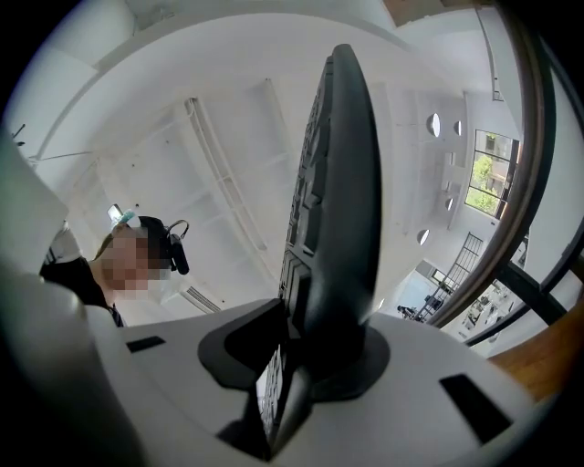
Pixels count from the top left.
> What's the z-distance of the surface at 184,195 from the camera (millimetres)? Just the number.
1802
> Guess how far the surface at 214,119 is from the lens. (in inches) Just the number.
59.8
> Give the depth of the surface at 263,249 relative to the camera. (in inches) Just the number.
112.0
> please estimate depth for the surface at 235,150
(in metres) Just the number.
1.855
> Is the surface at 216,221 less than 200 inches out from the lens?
yes
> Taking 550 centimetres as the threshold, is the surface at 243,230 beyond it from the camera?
no
